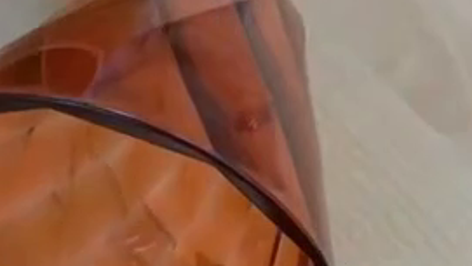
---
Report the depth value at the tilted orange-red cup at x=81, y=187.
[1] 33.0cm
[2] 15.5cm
2
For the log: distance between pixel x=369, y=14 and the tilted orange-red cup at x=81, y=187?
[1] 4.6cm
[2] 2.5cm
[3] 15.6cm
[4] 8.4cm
3
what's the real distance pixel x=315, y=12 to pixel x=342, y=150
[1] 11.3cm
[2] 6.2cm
2
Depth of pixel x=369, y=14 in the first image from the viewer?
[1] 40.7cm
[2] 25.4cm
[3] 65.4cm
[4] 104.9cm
2
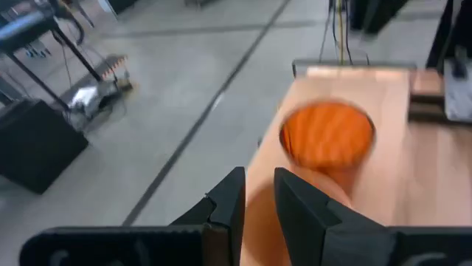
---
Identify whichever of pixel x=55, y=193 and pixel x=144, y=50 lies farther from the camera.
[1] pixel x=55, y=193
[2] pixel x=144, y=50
2
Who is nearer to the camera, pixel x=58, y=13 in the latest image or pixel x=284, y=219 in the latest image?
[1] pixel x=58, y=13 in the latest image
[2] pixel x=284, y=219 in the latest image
2
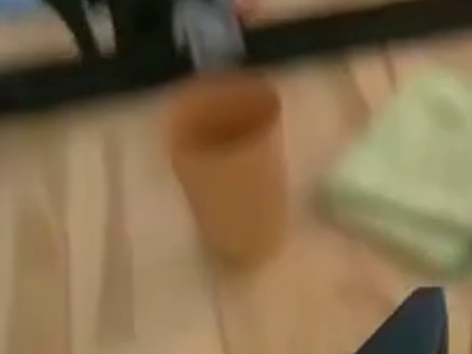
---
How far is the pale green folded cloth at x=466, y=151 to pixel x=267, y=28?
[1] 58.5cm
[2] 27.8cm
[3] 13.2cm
2
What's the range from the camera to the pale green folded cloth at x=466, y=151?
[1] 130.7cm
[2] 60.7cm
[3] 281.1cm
2
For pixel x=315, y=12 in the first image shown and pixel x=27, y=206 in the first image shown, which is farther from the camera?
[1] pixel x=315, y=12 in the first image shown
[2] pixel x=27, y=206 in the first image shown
1
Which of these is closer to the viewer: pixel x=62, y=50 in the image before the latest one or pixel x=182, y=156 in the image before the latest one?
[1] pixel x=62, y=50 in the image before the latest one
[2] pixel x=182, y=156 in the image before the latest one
2
